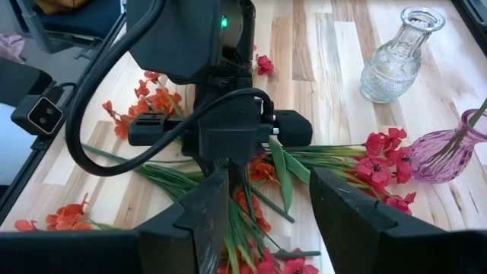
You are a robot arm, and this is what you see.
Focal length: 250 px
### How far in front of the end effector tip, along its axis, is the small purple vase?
approx. 0.165 metres

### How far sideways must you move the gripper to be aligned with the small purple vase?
right 0.213 metres

